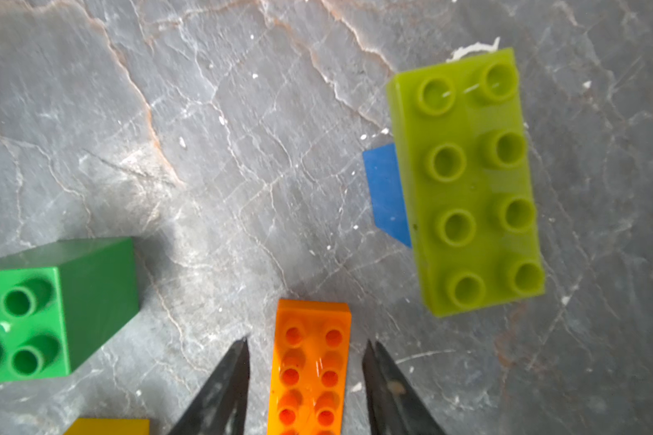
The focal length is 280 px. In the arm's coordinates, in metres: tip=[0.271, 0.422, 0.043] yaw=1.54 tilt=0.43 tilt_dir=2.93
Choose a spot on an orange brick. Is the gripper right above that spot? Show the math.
Orange brick: pixel (313, 326)
Spot straight below the gripper: (309, 327)
Gap right in the image ≈ 0.001 m
Gap up in the image ≈ 0.000 m
Image right, in the arm's axes = (cos(yaw), sin(yaw)) = (cos(1.54), sin(1.54)) = (0.031, 1.000)
Image up, in the arm's axes = (-sin(yaw), cos(yaw)) = (-1.000, 0.031)
Move = gap right × image right + gap up × image up = 0.001 × (0.031, 1.000) + 0.000 × (-1.000, 0.031) = (0.000, 0.001) m
Target = tip + move = (0.271, 0.422) + (0.000, 0.001) = (0.271, 0.423) m
Length of the move = √(0.000² + 0.001²) = 0.001 m
Lined up (within 0.02 m)? 0.001 < 0.02, so yes
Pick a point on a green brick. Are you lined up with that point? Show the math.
Green brick: pixel (454, 103)
Spot straight below the gripper: (309, 327)
Gap right in the image ≈ 0.033 m
Gap up in the image ≈ 0.073 m
Image right, in the arm's axes = (cos(yaw), sin(yaw)) = (cos(1.54), sin(1.54)) = (0.031, 1.000)
Image up, in the arm's axes = (-sin(yaw), cos(yaw)) = (-1.000, 0.031)
Move = gap right × image right + gap up × image up = 0.033 × (0.031, 1.000) + 0.073 × (-1.000, 0.031) = (-0.072, 0.035) m
Target = tip + move = (0.271, 0.422) + (-0.072, 0.035) = (0.199, 0.457) m
Length of the move = √((-0.072)² + 0.035²) = 0.080 m
Lined up (within 0.02 m)? 0.080 ≥ 0.02, so no
